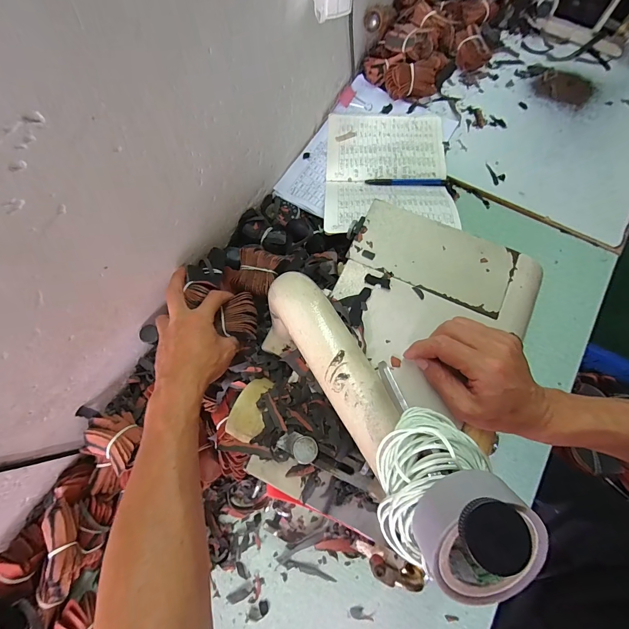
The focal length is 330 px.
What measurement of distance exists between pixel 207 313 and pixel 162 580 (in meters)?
0.25

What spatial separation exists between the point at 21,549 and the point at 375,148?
2.462 ft

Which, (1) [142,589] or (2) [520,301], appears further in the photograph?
(2) [520,301]

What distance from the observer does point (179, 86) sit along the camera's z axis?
0.30 m

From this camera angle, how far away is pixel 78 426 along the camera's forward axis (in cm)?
40.7

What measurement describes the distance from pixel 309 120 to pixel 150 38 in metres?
0.36

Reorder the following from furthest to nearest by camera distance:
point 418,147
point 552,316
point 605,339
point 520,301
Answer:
point 605,339
point 418,147
point 552,316
point 520,301

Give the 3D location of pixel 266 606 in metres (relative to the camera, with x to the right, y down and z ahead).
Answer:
(-0.059, 0.357, 0.409)

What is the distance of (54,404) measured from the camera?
1.188 feet

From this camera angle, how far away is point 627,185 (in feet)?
1.82

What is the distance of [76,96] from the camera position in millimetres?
231

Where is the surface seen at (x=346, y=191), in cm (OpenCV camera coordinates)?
(5.3, -20.3, 55.4)

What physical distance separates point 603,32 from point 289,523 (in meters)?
0.99

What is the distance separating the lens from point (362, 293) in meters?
0.37

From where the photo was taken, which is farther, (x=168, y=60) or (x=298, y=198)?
(x=298, y=198)

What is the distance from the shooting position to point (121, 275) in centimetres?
35.7

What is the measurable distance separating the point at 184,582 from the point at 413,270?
1.130ft

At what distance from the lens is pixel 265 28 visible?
362 millimetres

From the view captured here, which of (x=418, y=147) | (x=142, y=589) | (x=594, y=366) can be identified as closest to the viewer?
(x=142, y=589)

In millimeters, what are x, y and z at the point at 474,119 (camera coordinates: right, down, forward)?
(291, -354, 608)

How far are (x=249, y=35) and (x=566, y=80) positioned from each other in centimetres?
63.5

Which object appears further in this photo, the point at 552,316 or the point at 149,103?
the point at 552,316

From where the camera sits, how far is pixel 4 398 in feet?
0.99
